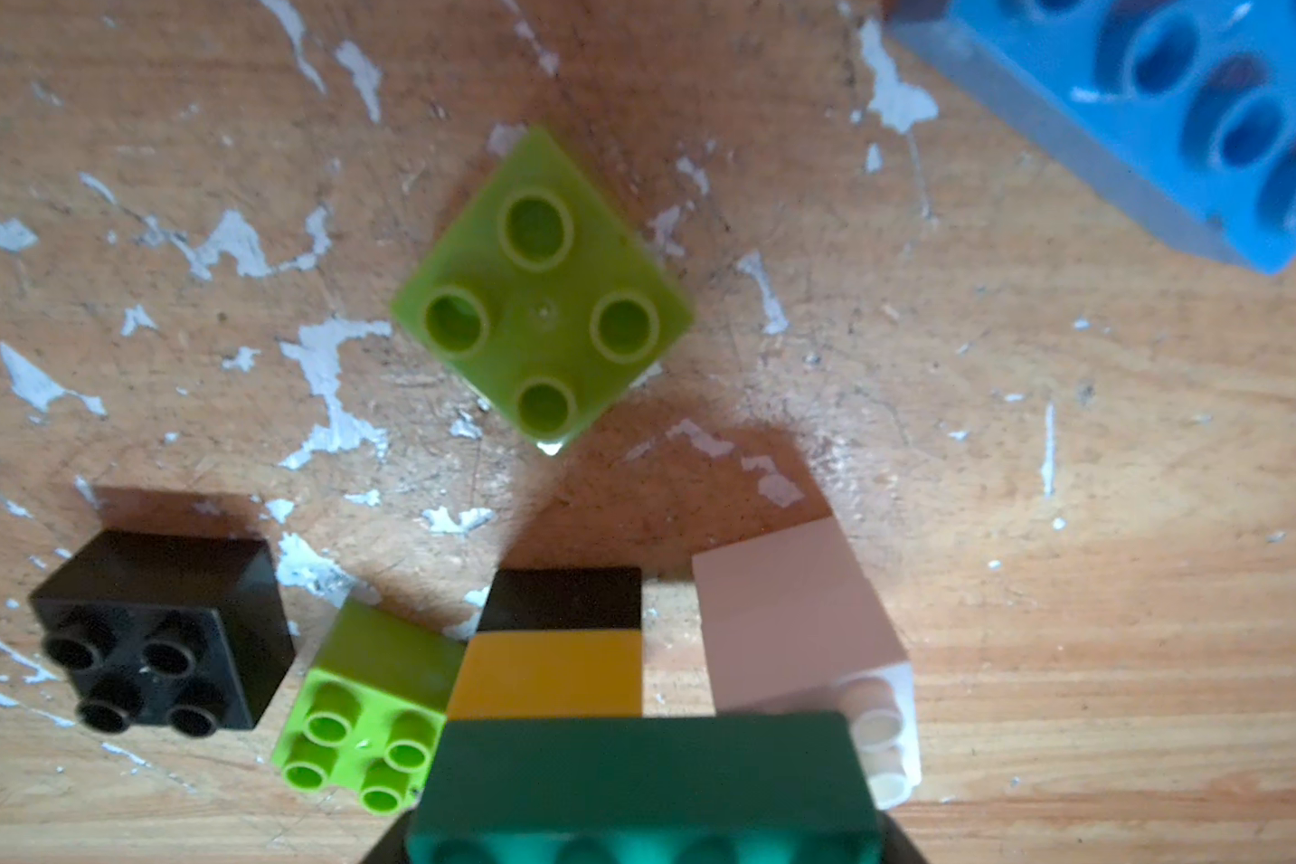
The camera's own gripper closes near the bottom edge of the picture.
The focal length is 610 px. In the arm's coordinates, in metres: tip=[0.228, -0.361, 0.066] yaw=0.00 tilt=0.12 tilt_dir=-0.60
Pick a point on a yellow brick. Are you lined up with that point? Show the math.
Yellow brick: pixel (529, 673)
Spot straight below the gripper: (639, 840)
Error right in the image ~ -0.017 m
Error up in the image ~ 0.013 m
Image right, in the arm's axes = (cos(yaw), sin(yaw)) = (cos(0.00), sin(0.00)) = (1.000, 0.000)
Image up, in the arm's axes = (-sin(yaw), cos(yaw)) = (0.000, 1.000)
Move = error right * image right + error up * image up = -0.017 * (1.000, 0.000) + 0.013 * (0.000, 1.000) = (-0.017, 0.013) m
Target = tip + move = (0.228, -0.361) + (-0.017, 0.013) = (0.211, -0.348) m
Distance to move = sqrt((-0.017)**2 + 0.013**2) = 0.021 m
Lined up (within 0.02 m)? 0.021 >= 0.02, so no
